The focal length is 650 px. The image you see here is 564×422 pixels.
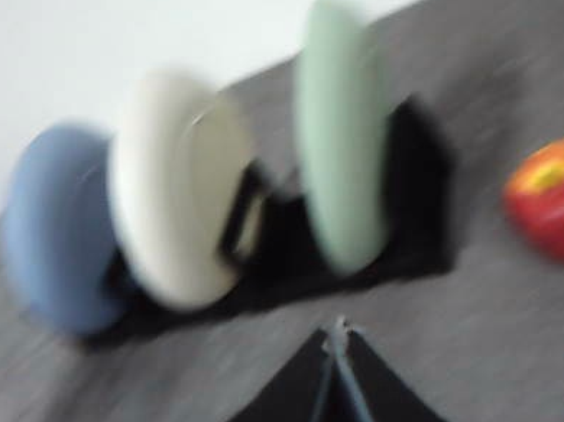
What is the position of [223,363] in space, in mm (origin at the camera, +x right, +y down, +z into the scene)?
(-48, 127, 550)

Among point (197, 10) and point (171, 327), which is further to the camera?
point (197, 10)

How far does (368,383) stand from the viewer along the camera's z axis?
0.337ft

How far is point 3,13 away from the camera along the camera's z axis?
3.014ft

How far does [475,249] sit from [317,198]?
148 mm

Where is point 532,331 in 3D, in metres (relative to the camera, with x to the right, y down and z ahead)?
(0.155, 0.075, 0.392)

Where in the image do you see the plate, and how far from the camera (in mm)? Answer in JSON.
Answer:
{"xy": [175, 205], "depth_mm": 479}

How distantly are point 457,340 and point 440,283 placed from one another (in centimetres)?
5.2

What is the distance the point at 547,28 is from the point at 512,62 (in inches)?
1.84

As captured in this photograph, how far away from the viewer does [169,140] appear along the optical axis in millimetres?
480

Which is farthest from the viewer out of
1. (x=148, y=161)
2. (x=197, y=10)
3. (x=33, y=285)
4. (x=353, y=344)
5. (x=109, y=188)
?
(x=197, y=10)

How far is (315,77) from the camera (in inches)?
14.54

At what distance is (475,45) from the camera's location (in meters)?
0.624

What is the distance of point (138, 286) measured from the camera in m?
0.629

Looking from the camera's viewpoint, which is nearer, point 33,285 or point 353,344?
point 353,344

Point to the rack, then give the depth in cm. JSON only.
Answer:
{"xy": [289, 239], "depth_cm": 57.9}

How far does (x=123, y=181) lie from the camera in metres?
0.453

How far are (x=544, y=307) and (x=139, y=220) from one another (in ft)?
0.898

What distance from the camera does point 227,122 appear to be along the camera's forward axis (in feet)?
1.821
